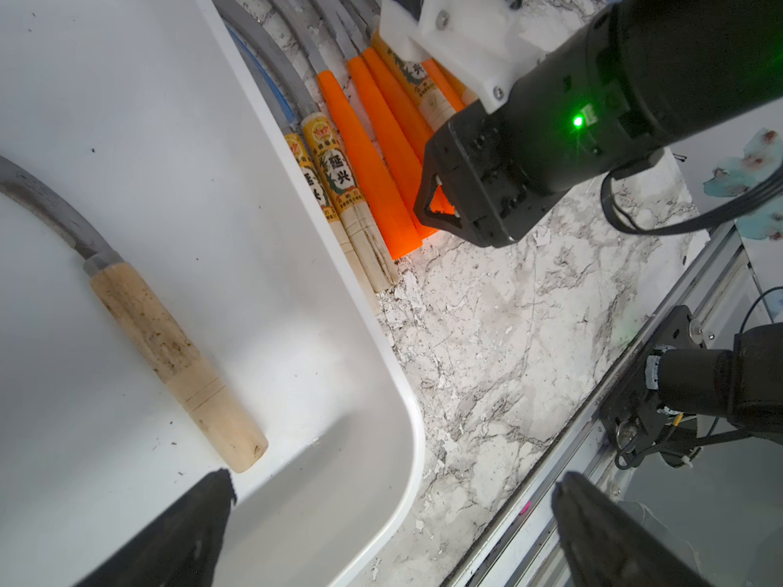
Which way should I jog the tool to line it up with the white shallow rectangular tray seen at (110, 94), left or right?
left
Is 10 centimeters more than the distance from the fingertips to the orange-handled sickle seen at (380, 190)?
No
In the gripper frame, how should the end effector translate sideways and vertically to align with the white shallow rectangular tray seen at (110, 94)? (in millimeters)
170 to the left, then 102 up
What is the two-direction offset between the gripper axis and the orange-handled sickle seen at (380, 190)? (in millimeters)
4 to the left, then 43 up
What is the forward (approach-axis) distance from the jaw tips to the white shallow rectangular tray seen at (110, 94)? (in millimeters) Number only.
172
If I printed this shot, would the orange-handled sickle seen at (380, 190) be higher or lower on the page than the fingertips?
Higher
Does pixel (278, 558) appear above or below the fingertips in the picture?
Below
